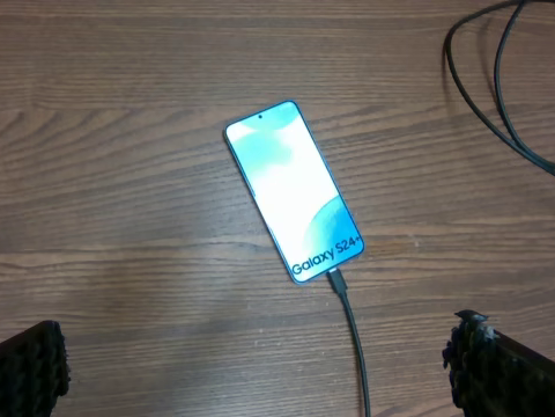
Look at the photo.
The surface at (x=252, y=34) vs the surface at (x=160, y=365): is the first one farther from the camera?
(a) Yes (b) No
a
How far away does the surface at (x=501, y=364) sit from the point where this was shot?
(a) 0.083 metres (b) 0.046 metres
a
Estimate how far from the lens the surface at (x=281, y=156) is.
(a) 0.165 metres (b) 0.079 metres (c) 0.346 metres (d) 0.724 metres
c
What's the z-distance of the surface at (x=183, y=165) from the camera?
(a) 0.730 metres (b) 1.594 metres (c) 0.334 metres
c
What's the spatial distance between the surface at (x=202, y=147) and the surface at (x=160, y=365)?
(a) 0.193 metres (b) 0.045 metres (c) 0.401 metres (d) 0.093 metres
a
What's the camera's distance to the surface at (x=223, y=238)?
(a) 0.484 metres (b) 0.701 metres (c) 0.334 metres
c
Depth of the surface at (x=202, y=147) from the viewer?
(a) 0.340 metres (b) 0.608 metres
a
